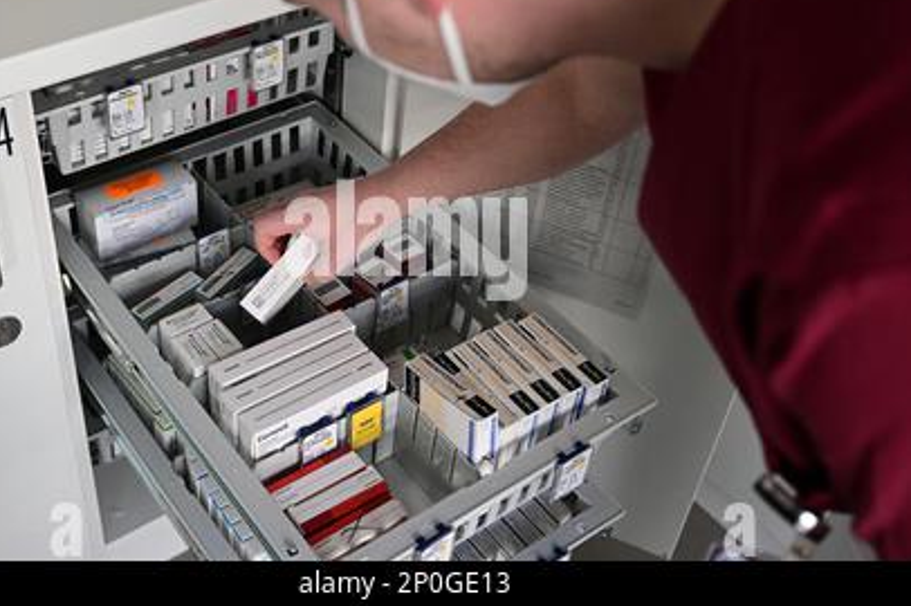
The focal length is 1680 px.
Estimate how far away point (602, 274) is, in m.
2.34
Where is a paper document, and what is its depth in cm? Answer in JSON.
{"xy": [593, 232], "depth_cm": 230.8}
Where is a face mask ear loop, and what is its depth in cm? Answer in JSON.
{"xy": [454, 48], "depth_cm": 153.8}
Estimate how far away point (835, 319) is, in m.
1.37
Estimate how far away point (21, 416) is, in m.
2.27
